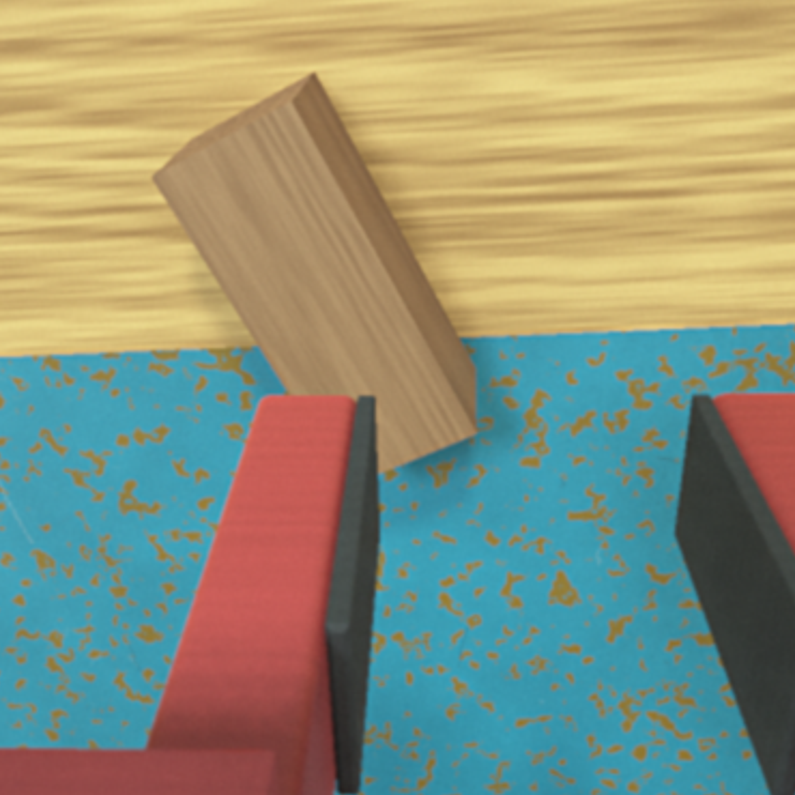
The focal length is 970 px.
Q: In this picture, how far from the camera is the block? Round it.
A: approximately 0.21 meters
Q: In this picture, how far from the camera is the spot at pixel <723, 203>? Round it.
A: approximately 0.23 meters
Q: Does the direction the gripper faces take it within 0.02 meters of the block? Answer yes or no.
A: no
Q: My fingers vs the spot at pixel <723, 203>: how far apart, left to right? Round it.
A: right by 0.06 meters
